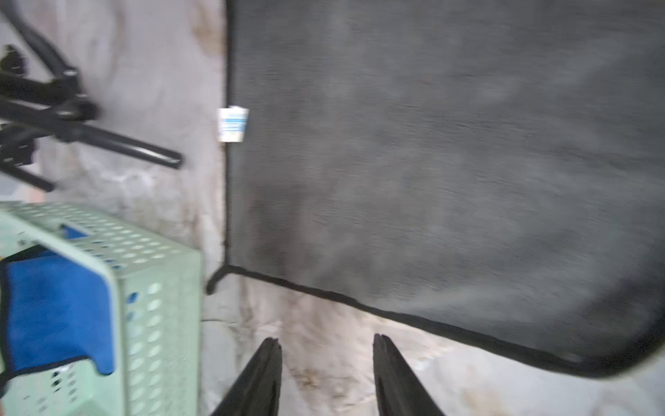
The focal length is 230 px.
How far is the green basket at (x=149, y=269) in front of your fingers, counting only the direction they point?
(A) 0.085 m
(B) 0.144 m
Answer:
(A) 0.085 m
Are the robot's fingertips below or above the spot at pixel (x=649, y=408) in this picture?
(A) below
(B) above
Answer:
(B) above
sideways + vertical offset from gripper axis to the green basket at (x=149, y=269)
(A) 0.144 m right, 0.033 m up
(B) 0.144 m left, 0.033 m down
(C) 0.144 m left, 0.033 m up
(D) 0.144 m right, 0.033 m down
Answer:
(B) 0.144 m left, 0.033 m down
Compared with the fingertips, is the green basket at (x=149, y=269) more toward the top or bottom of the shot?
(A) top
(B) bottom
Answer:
(A) top
